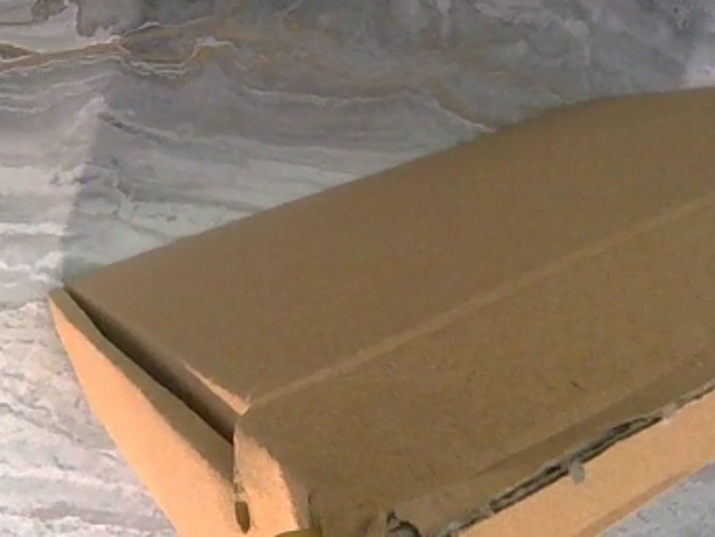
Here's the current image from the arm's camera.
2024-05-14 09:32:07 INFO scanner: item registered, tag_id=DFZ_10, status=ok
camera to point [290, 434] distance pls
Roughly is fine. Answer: Depth: 3 inches.
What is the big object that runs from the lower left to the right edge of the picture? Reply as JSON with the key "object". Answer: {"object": "cardboard box"}
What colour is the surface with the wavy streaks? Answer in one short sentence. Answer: It is mostly grey, with some white and brownish streaks.
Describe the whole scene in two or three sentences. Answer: A closed brown cardboard box lies on a grey, marble-patterned surface with wavy streaks. The box has a rough, torn edge along its front, and a side flap at the left stands slightly away from the lid. Part of the box runs out of view on the right.
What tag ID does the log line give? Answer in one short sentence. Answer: The tag ID is DFZ_10.
